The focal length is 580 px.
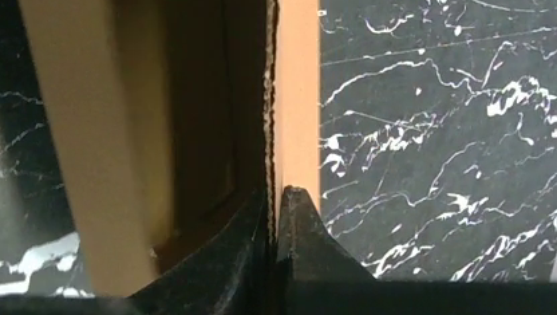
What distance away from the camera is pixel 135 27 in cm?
18.0

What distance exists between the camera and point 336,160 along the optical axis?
34.4cm

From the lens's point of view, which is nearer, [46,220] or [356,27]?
[46,220]

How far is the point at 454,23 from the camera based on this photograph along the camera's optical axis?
1.202ft

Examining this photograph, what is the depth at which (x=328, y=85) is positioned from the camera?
0.316m

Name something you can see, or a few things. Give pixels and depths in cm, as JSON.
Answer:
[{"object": "box", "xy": [51, 4], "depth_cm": 17.0}]

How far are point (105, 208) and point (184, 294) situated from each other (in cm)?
13.5

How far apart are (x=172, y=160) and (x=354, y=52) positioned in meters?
0.148

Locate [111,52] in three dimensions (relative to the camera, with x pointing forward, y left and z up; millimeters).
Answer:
(175, 50, 31)

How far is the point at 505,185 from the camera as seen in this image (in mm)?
495

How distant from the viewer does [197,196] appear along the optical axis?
0.228 meters

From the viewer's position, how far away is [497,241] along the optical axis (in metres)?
0.526

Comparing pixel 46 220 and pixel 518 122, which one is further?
pixel 518 122

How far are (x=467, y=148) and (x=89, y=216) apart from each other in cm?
30.7

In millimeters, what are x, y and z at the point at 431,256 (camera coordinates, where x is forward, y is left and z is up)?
(460, -122, -78)

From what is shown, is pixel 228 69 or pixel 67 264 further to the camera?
pixel 67 264

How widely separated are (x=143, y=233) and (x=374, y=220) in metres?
0.214

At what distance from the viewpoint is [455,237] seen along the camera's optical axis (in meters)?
0.472
